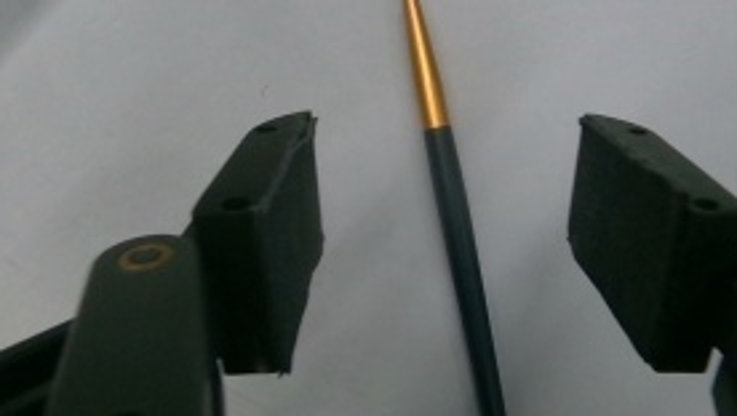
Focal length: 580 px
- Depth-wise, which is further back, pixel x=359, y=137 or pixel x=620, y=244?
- pixel x=359, y=137
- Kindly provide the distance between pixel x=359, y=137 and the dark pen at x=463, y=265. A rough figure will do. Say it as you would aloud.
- four centimetres
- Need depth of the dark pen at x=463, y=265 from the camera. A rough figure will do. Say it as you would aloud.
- fifteen centimetres
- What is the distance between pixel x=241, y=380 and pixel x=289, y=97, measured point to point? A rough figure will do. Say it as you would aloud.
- eight centimetres
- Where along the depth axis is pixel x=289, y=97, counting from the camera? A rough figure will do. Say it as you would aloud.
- sixteen centimetres
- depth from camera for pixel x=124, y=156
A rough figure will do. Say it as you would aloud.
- sixteen centimetres
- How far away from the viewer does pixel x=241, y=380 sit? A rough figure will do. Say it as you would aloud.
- sixteen centimetres
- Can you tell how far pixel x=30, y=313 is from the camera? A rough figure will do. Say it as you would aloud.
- sixteen centimetres
